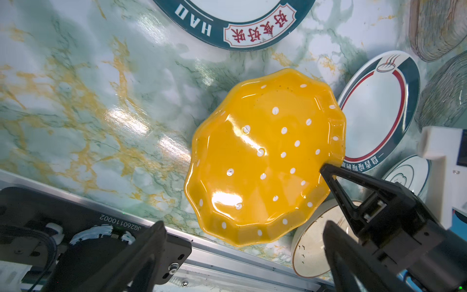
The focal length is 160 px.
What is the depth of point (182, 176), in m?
0.201
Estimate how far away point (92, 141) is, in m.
0.158
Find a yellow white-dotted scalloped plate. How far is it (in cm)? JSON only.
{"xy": [265, 143], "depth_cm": 19.3}
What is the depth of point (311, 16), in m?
0.185
